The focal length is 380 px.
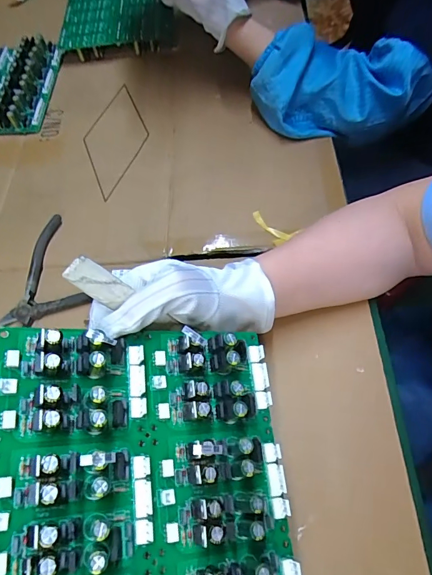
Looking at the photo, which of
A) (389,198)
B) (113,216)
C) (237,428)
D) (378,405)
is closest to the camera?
(237,428)

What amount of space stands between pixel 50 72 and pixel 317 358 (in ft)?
1.88

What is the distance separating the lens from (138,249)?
0.44 metres

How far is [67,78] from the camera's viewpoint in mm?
611

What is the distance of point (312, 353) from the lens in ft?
1.15

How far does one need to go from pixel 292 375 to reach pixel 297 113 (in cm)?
34.4

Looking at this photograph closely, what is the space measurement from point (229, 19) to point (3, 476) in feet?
1.66

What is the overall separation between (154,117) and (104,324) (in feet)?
1.31

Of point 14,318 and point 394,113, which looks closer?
point 14,318

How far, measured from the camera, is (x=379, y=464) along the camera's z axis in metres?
0.31

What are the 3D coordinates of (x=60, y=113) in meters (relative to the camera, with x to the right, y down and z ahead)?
(-0.222, -0.245, 0.576)

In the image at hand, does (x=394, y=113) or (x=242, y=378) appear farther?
(x=394, y=113)

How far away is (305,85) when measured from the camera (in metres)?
0.49

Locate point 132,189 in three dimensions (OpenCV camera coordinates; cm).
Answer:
(-10.2, -11.7, 48.6)

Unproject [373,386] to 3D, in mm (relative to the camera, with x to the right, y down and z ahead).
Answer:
(141, 90, 336)

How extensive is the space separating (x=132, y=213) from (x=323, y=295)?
247mm

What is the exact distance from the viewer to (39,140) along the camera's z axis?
54.6 centimetres

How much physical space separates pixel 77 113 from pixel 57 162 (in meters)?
0.10

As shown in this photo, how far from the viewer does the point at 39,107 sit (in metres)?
0.56

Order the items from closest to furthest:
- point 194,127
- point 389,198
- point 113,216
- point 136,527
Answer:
point 136,527 < point 389,198 < point 113,216 < point 194,127

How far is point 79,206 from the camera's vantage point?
471 mm

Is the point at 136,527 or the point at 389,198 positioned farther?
the point at 389,198

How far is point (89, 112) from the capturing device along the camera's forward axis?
0.57 m
